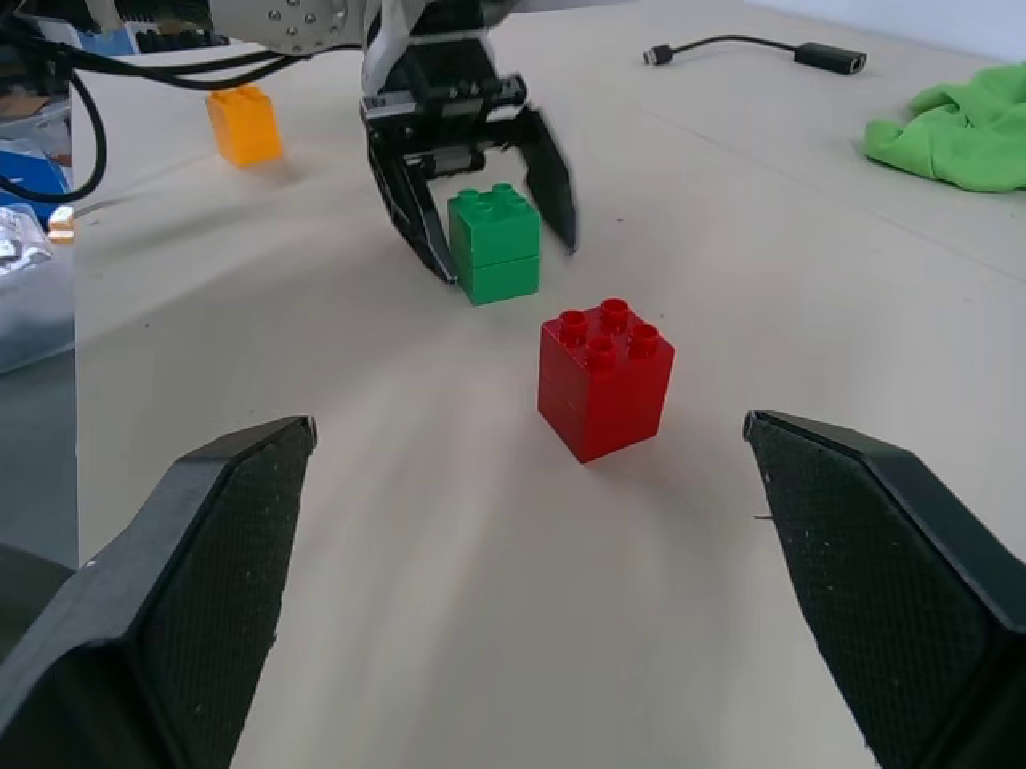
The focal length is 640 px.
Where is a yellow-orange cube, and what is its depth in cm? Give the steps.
Location: (246, 127)
Edges: (214, 134), (277, 119)
Size in pixels = sqrt((277 - 214)**2 + (134 - 119)**2) = 65 px
True size ~ 3.9 cm
Depth = focal length * true size / size in pixels = 640 * 3.9 / 65 = 38.4 cm
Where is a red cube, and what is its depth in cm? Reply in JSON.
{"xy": [605, 380], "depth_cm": 19.0}
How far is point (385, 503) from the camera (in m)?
0.196
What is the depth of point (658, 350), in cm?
19.6
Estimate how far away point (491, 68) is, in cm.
28.4
